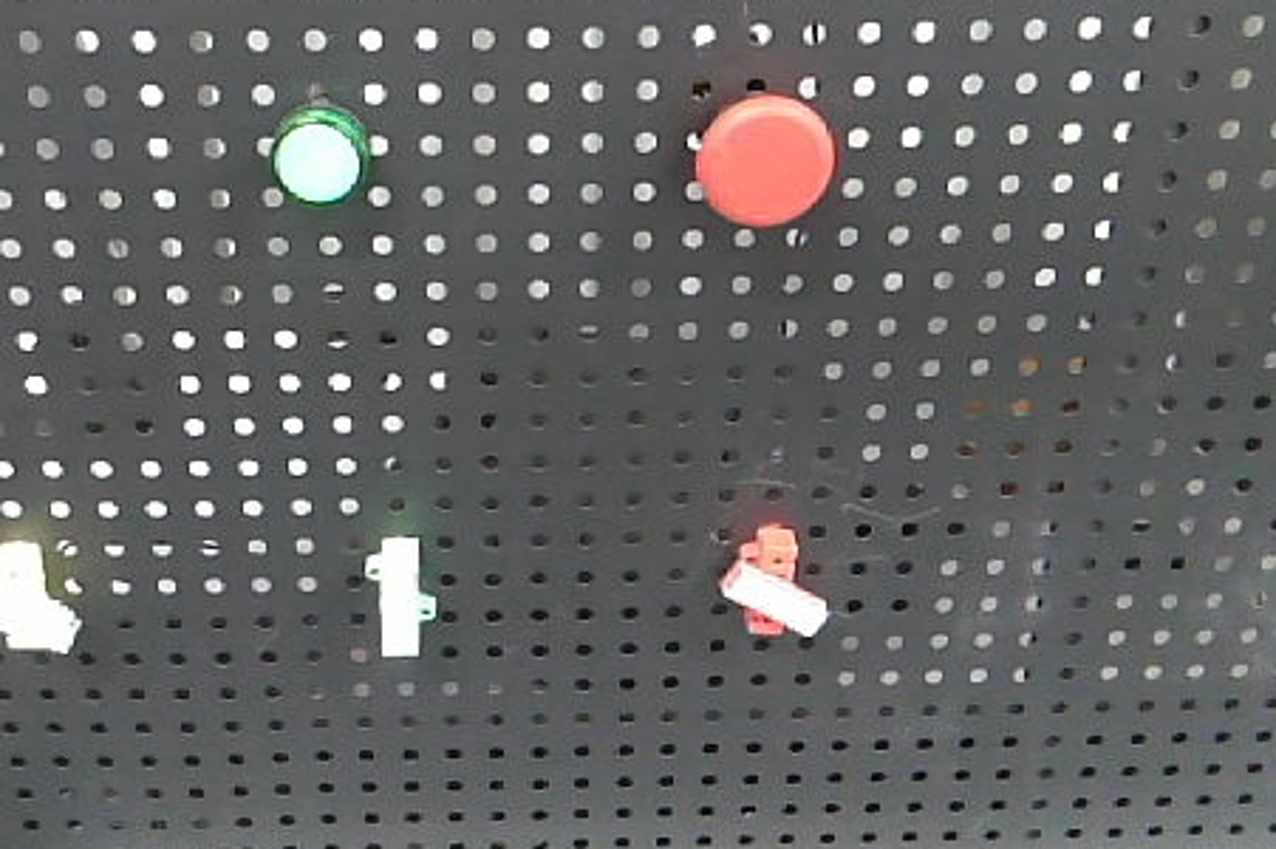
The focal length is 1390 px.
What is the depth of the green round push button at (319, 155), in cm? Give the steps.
Edges: (284, 120), (354, 190)
Actual size ≈ 2.8 cm
Size in the image = √((354 - 284)² + (190 - 120)²) = 99 px
Depth = focal length × actual size / size in the image = 1390 × 2.8 / 99 = 39.3 cm
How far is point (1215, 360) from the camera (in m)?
0.454
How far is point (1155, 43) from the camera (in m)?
0.406
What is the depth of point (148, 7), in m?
0.388
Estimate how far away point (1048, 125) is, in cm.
41.5
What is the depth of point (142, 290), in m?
0.425
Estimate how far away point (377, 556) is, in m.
0.468
